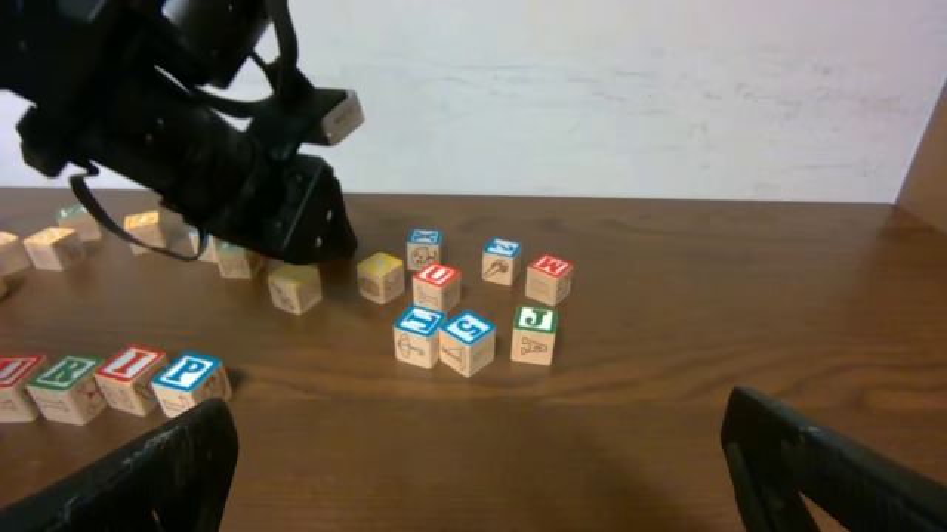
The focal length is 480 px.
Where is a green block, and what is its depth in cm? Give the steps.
Position in the image: (534, 318)
Edge pixels: (516, 317), (557, 321)
Apparent span = sqrt((557 - 516)^2 + (321 - 317)^2) = 41 px
Real span ≈ 3.0 cm
Depth = focal length * real span / apparent span = 480 * 3.0 / 41 = 35.1 cm
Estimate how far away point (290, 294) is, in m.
0.39
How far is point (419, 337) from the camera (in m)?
0.34
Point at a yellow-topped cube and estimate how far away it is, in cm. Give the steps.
Position in the image: (382, 266)
Edge pixels: (379, 253), (382, 303)
Apparent span = sqrt((382 - 379)^2 + (303 - 253)^2) = 50 px
Real span ≈ 4.4 cm
Depth = focal length * real span / apparent span = 480 * 4.4 / 50 = 42.2 cm
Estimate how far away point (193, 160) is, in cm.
25.2
